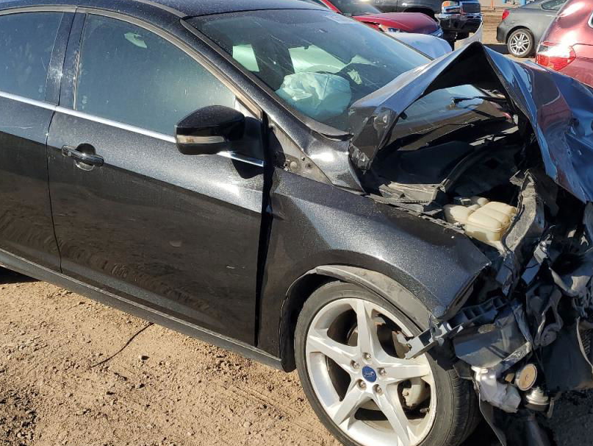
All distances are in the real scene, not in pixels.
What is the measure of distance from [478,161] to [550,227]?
422 millimetres

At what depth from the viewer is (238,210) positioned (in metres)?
2.91

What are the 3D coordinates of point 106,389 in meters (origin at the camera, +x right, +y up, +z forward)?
(-0.89, -0.78, 3.34)

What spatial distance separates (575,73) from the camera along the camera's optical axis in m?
5.97

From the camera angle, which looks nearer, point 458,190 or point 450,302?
point 450,302

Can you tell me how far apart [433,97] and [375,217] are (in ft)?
3.50

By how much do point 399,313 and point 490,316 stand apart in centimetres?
32

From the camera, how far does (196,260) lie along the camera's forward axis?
3.08 metres

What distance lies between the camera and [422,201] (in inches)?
104

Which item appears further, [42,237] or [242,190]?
[42,237]

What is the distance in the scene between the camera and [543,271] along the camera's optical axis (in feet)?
8.57

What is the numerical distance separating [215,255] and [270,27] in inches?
49.1

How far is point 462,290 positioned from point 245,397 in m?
1.29

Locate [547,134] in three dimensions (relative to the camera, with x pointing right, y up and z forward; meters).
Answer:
(1.00, 0.35, 2.82)

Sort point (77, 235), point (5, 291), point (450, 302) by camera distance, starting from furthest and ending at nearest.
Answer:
1. point (5, 291)
2. point (77, 235)
3. point (450, 302)

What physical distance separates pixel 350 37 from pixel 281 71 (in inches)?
30.6

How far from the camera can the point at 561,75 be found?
11.4ft

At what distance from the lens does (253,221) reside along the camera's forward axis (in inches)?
114

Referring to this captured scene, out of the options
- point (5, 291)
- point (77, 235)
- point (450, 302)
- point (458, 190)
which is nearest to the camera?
point (450, 302)

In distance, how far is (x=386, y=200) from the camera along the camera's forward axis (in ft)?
8.73

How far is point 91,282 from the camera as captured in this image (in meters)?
3.57

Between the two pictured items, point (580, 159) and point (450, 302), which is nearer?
point (450, 302)

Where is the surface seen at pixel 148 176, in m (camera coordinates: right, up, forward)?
(-0.66, 0.21, 3.13)
